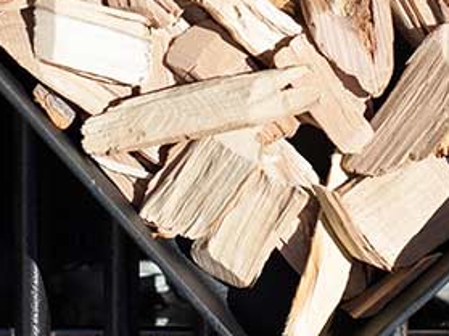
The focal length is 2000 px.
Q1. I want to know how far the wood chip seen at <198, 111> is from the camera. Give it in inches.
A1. 18.6 inches

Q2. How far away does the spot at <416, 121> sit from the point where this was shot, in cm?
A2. 47.3 centimetres

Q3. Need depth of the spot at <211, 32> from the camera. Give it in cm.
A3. 47.8 centimetres

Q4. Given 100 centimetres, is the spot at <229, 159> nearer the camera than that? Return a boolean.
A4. True

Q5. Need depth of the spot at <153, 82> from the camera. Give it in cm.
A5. 47.9 centimetres

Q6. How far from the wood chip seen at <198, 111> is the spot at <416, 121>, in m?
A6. 0.052 metres

